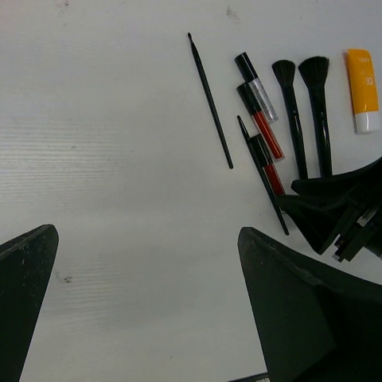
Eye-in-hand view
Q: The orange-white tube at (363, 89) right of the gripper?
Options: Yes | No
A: Yes
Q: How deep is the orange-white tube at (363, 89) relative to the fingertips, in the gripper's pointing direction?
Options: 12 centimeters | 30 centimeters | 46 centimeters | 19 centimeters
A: 30 centimeters
